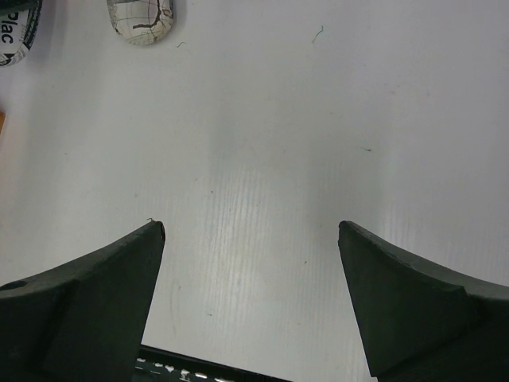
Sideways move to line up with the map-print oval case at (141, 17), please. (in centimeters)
10.3 cm left.
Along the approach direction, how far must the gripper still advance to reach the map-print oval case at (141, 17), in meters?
0.225 m.
